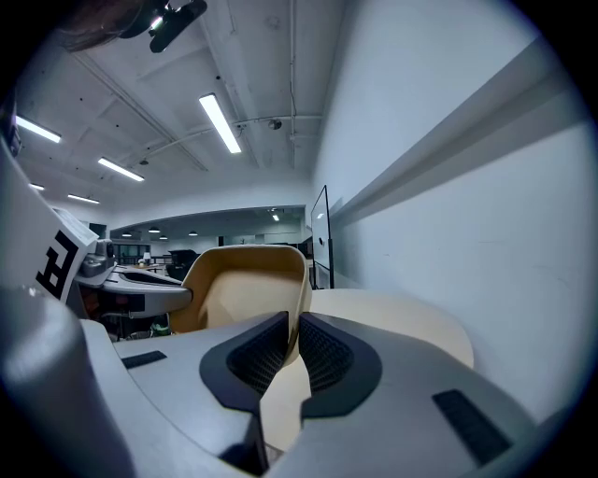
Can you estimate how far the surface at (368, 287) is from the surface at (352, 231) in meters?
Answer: 0.64
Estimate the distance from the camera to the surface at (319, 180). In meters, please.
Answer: 2.43
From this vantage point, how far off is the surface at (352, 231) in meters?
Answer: 1.55
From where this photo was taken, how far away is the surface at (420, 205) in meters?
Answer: 0.60
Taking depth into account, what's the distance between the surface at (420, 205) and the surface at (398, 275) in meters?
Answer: 0.47
